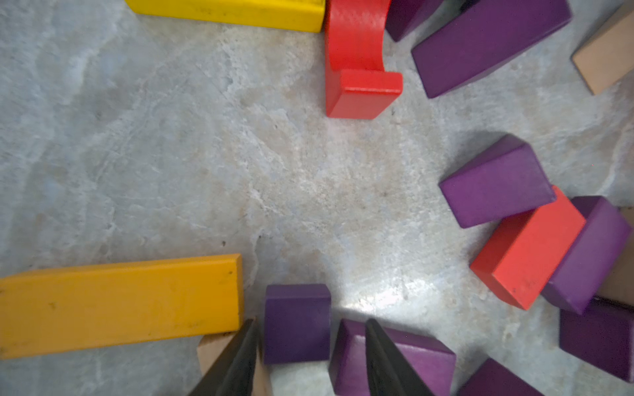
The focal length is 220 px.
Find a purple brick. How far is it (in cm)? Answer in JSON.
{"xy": [298, 304], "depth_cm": 9.9}
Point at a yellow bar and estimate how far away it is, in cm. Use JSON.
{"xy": [73, 308], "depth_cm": 8.7}
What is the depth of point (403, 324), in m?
0.12
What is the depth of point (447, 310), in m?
0.13
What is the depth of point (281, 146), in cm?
11.4
